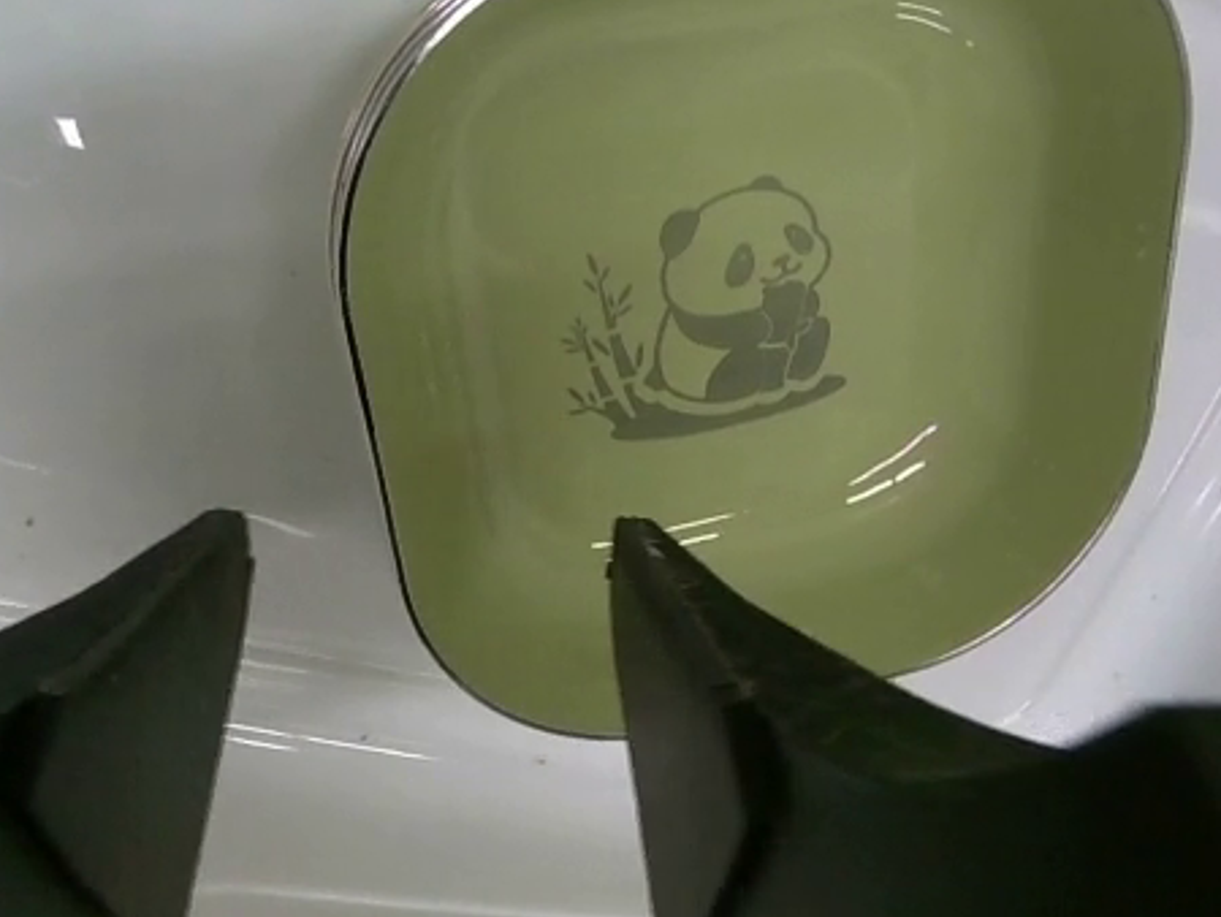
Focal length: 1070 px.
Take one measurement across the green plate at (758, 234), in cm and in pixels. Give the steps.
True size ≈ 14.2 cm
Opposite edges: (363, 383), (1175, 209)
Size in the image = √((1175 - 363)² + (383 - 209)²) = 830 px
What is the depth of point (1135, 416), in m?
0.20
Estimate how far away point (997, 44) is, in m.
0.19
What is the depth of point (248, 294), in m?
0.21
